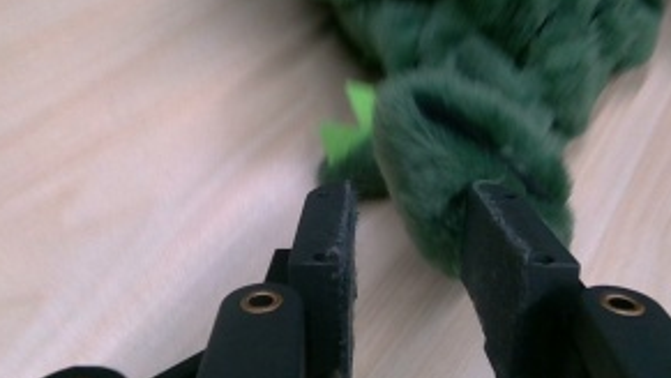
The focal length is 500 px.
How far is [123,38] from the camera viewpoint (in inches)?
8.09

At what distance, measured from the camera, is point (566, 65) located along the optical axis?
177 mm

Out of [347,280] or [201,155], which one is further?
[201,155]

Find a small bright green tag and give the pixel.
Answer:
[363, 102]

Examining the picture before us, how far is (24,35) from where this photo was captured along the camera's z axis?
200 millimetres

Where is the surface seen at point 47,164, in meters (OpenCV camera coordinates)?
(-0.096, -0.008, 0.173)

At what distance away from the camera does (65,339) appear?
0.481 ft

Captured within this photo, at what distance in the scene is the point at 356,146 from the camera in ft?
0.563

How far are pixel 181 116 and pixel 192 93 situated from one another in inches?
0.46

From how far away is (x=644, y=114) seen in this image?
0.717 ft

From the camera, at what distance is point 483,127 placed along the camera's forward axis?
0.111 meters

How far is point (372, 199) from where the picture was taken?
18.1cm

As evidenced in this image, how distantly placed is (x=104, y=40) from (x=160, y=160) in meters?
0.062

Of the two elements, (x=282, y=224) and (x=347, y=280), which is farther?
(x=282, y=224)

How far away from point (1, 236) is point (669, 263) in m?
0.231

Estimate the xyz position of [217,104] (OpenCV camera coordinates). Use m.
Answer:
(-0.044, -0.032, 0.194)

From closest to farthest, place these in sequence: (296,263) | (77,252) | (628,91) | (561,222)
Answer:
(296,263), (561,222), (77,252), (628,91)

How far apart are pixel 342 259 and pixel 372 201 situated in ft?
0.332
